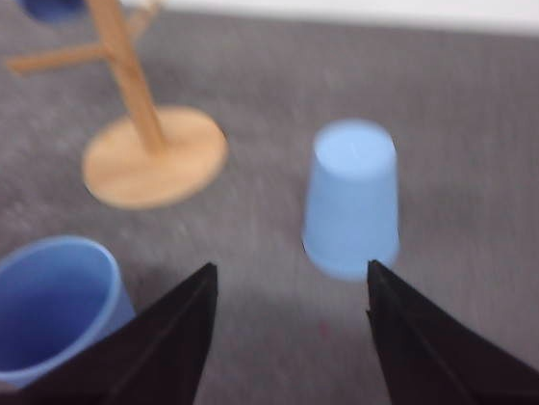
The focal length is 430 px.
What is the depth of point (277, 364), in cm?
30.8
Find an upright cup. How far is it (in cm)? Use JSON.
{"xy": [43, 304], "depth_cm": 28.0}
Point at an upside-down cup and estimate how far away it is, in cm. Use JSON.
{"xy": [351, 197], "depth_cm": 30.2}
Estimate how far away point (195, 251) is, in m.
0.382
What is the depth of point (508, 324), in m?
0.319
